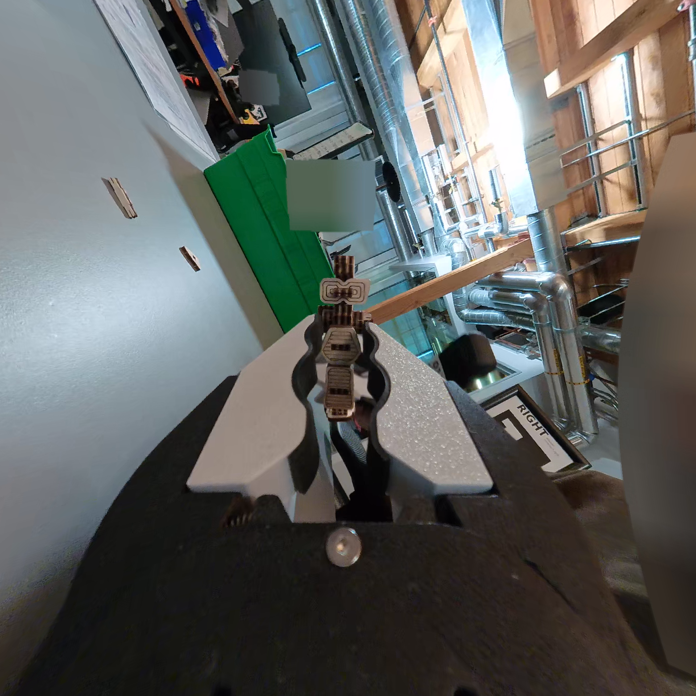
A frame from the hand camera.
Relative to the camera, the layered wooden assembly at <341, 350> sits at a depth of 13.9 cm.
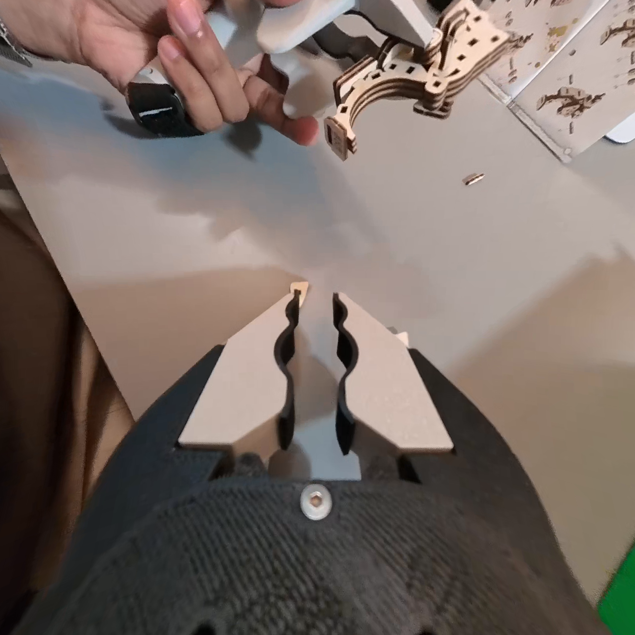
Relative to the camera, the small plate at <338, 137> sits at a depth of 13.0 cm.
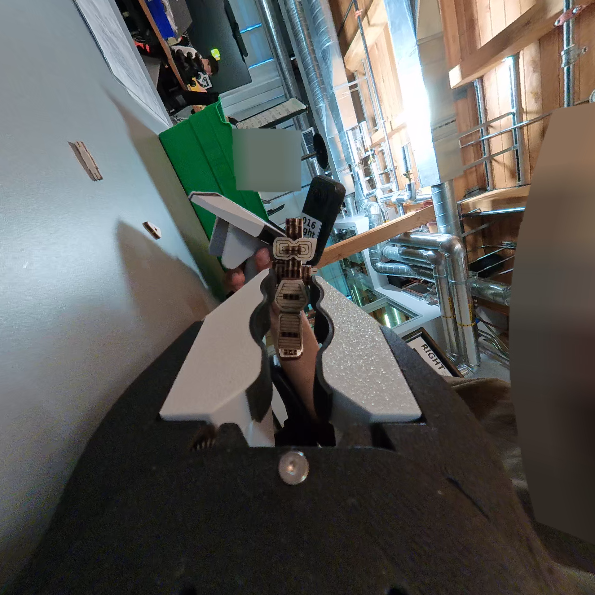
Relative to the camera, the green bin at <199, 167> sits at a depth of 36.9 cm.
